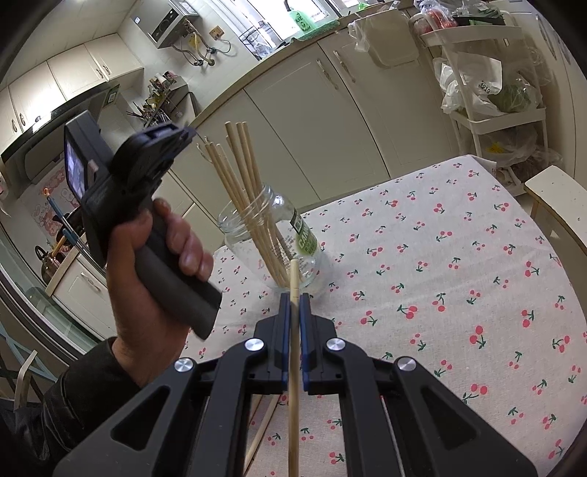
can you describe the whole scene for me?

it's a tilted view of a kitchen with a table covered in a white cloth with a red cherry print. a glass jar with thin wooden sticks in it stands on the table, and a hand on the left holds up a dark device. pale cupboards, a counter and a white shelf cart with plastic bags are in the background, and black gripper jaws reach in from the bottom with a thin stick between them.

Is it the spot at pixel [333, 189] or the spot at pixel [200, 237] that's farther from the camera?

the spot at pixel [200, 237]

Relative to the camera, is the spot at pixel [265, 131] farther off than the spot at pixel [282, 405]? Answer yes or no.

yes

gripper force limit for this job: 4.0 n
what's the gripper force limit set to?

4.0 n

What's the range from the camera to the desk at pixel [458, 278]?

16 cm

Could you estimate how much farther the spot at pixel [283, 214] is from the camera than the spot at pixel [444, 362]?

10 cm

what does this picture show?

a kitchen table with a cherry-patterned cloth and a glass jar of thin sticks, with a hand holding a dark device and black gripper jaws in front.

